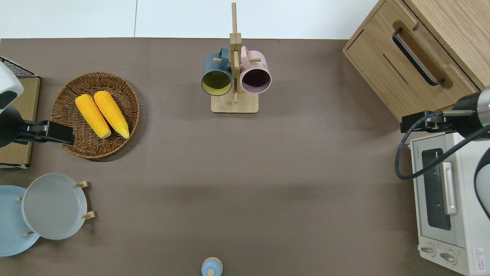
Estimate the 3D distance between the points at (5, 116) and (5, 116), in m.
0.001
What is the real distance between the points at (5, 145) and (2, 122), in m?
0.045
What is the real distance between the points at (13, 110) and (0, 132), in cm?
4.3
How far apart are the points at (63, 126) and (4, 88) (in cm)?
12.5
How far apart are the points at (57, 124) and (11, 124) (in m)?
0.061
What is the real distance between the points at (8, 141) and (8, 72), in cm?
11.3
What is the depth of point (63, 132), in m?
0.479
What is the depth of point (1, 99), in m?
0.350
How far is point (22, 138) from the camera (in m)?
0.440
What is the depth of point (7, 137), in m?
0.398
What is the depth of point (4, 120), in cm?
38.6
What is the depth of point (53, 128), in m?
0.443
